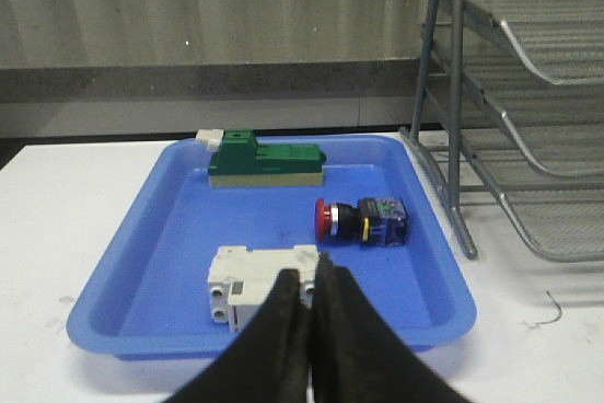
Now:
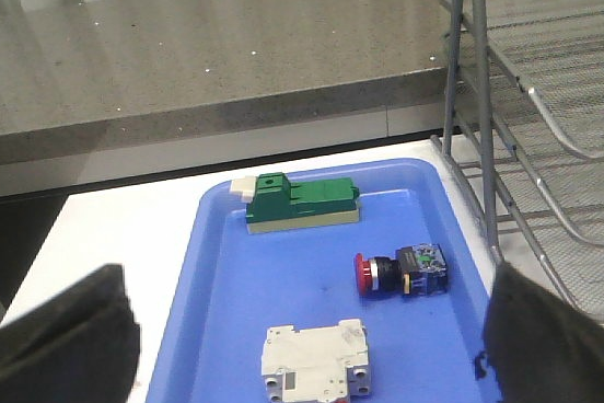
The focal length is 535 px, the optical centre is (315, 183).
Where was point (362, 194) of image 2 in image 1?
[328, 165]
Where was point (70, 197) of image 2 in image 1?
[28, 145]
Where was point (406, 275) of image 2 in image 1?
[366, 219]
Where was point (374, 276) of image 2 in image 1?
[334, 220]
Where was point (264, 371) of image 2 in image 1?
[210, 280]
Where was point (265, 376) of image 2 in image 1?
[211, 284]
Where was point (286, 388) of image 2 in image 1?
[232, 293]
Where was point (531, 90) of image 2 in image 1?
[503, 23]
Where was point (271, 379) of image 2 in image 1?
[217, 288]
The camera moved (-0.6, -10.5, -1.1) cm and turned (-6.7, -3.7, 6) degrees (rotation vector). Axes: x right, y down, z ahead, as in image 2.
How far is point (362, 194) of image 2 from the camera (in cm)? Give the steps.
Same point in image 1: (328, 165)
Lens distortion: small
Corrected for the turn = (328, 165) rotated by (6.7, 3.7, -6) degrees = (358, 99)
Shift in y = 99 - 194 = -95 px
Pixels from centre = 99 - 183 = -84 px
Depth = (focal length * move down - pixels from centre * move ahead) / shift = (535 * (-10.5) - (-84) * (-1.1)) / (-95) = (-5617.5 - 92.4) / (-95) = -5709.9 / (-95) = 60.1 cm
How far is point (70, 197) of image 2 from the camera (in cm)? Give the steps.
Same point in image 1: (28, 145)
Lens distortion: small
Corrected for the turn = (28, 145) rotated by (6.7, 3.7, -6) degrees = (62, 112)
Shift in y = 112 - 197 = -85 px
Pixels from centre = 112 - 183 = -71 px
Depth = (focal length * move down - pixels from centre * move ahead) / shift = (535 * (-10.5) - (-71) * (-1.1)) / (-85) = (-5617.5 - 78.1) / (-85) = -5695.6 / (-85) = 67.0 cm
